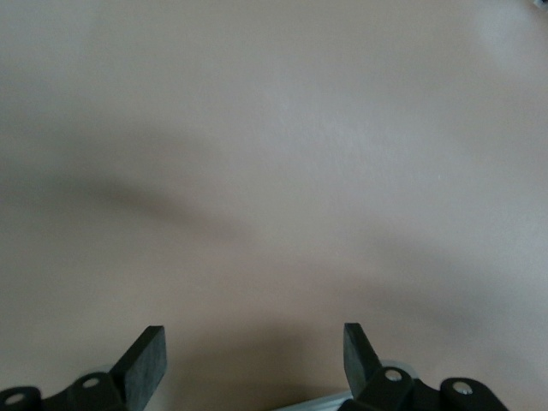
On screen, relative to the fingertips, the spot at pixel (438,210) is higher.
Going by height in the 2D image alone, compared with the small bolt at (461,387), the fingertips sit higher.
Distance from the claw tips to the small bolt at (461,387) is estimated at 0.094 m.
